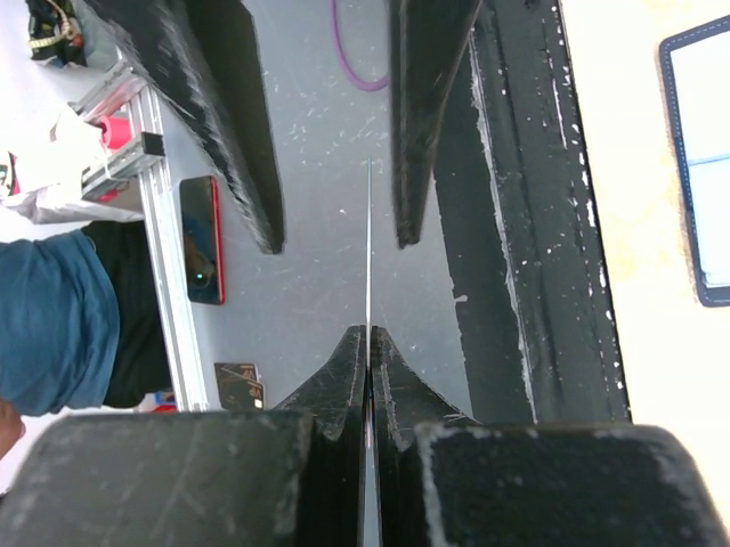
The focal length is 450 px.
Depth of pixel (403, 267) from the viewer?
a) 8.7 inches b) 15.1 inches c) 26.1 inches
b)
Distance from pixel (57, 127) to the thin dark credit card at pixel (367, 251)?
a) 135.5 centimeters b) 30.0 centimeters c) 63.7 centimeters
c)
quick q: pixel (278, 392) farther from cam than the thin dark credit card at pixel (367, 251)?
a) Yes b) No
a)
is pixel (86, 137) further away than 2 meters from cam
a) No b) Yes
a)
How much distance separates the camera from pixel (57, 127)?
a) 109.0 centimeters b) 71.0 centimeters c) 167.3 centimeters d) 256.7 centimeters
b)
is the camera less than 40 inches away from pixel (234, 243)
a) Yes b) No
a)
